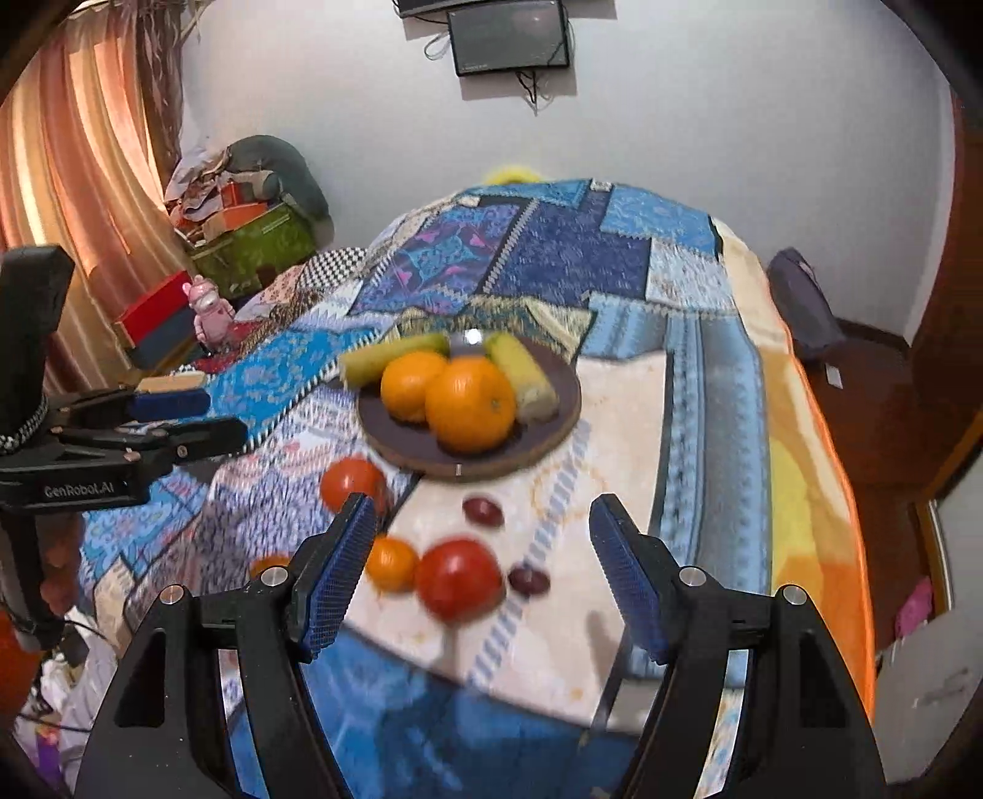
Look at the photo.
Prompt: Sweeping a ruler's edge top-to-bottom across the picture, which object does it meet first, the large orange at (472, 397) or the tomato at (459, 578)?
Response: The large orange

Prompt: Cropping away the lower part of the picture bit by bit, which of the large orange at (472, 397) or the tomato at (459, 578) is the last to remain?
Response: The large orange

